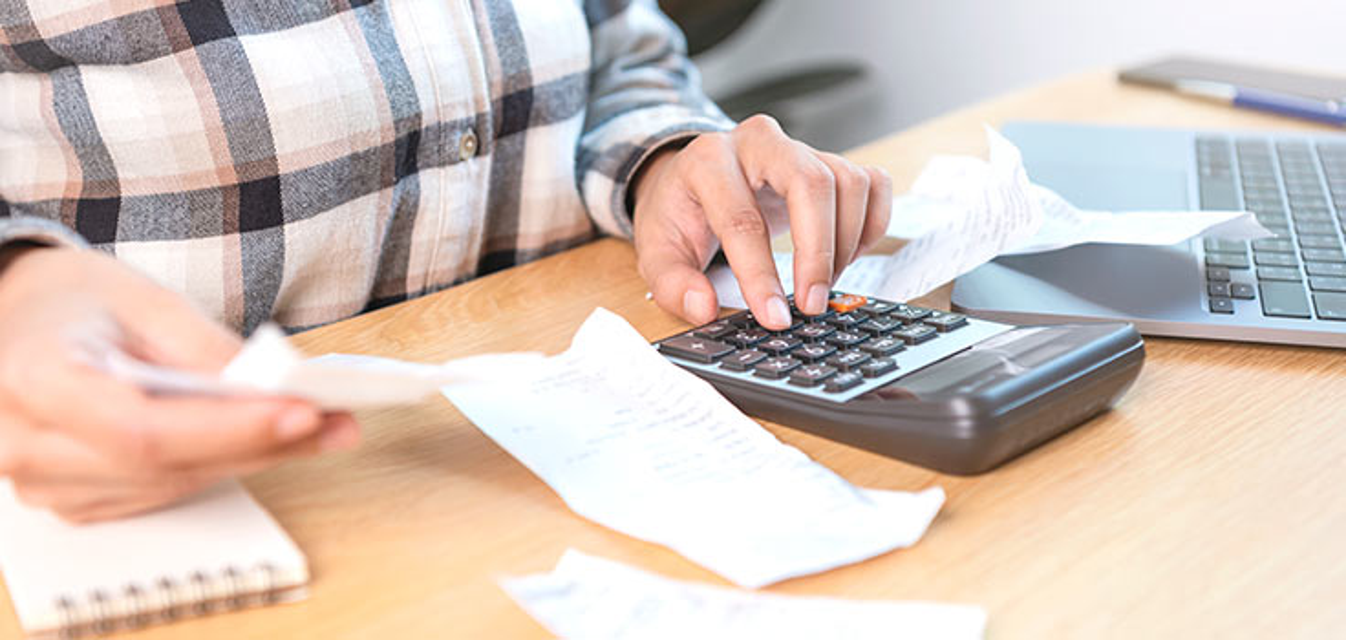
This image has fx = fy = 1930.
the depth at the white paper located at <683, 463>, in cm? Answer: 59.0 centimeters
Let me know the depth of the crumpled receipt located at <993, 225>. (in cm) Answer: 74.5 centimeters
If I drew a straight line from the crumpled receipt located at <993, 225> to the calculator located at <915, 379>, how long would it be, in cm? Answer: 15.4 centimeters
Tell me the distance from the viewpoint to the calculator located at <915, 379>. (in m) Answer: 0.609 meters
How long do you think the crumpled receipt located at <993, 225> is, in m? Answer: 0.215 meters
